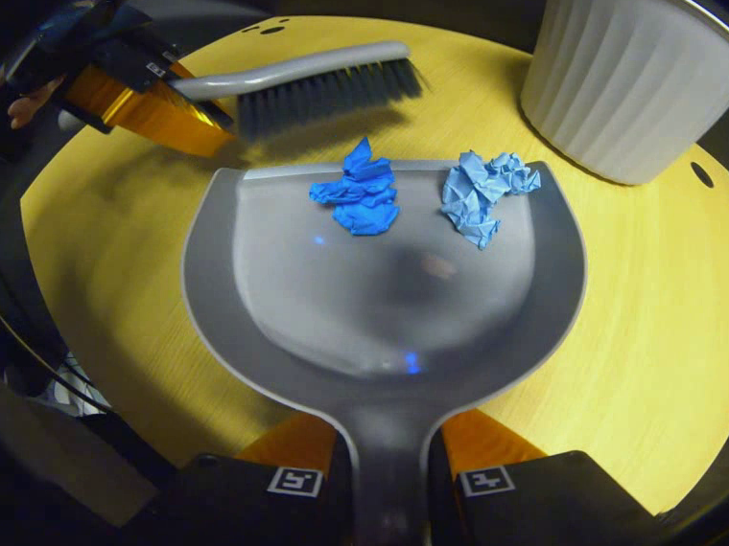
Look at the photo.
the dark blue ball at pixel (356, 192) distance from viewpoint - 17.5 centimeters.
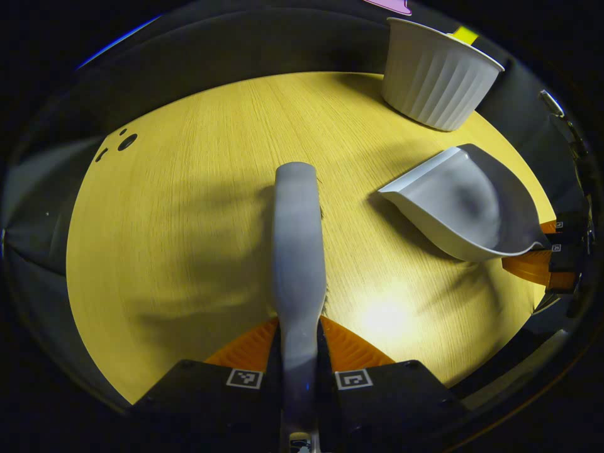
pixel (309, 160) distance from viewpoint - 20.1 centimeters.
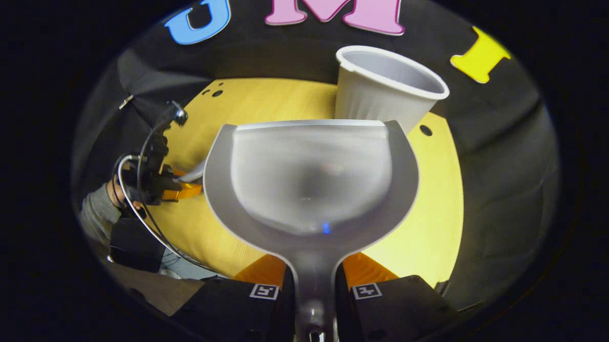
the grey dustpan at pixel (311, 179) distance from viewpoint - 16.9 centimeters.
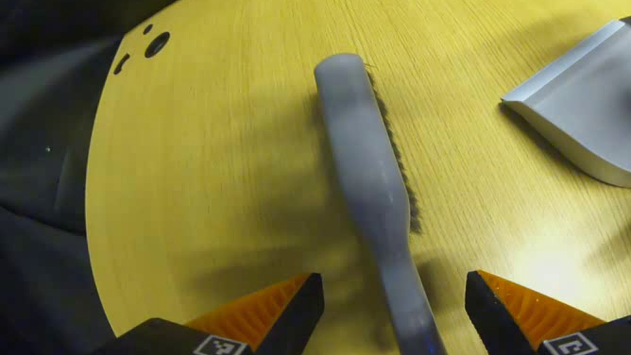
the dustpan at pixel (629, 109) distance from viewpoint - 12.3 centimeters.
